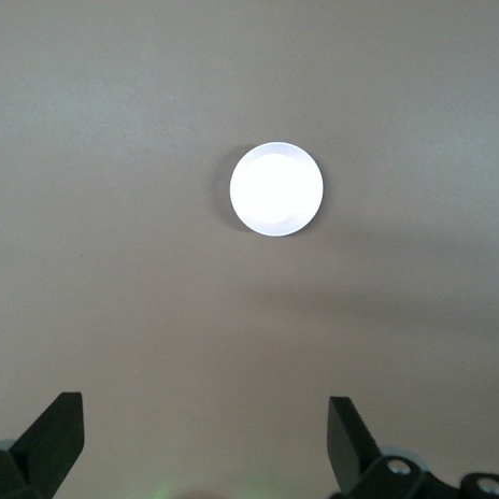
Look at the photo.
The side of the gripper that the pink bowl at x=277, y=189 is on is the right.
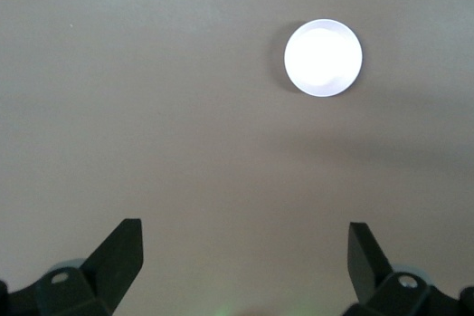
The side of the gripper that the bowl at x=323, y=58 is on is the right.
